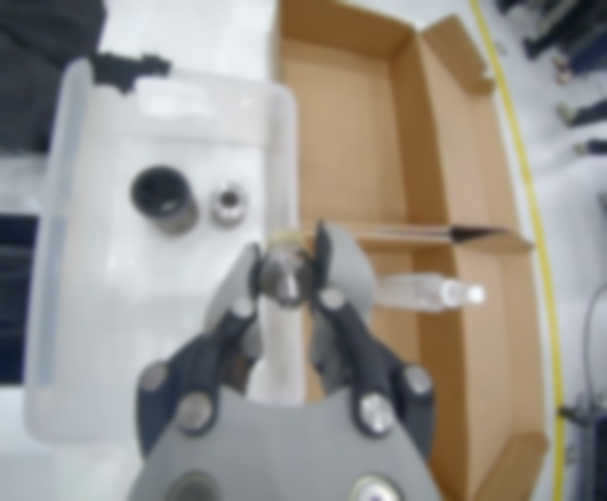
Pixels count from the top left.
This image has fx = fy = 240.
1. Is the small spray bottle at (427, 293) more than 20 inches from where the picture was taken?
No.
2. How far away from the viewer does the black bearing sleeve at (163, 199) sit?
About 10.3 inches.
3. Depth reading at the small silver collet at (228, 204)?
About 10.0 inches.
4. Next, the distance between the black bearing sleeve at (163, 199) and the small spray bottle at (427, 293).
About 11.7 inches.
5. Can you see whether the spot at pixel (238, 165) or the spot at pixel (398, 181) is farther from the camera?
The spot at pixel (398, 181).
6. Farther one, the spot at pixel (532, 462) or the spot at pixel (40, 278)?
The spot at pixel (532, 462).
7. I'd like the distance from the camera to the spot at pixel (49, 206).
About 6.4 inches.
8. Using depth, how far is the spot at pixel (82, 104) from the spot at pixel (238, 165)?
About 6.3 inches.
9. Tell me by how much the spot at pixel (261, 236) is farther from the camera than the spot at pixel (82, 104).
About 4.4 inches.
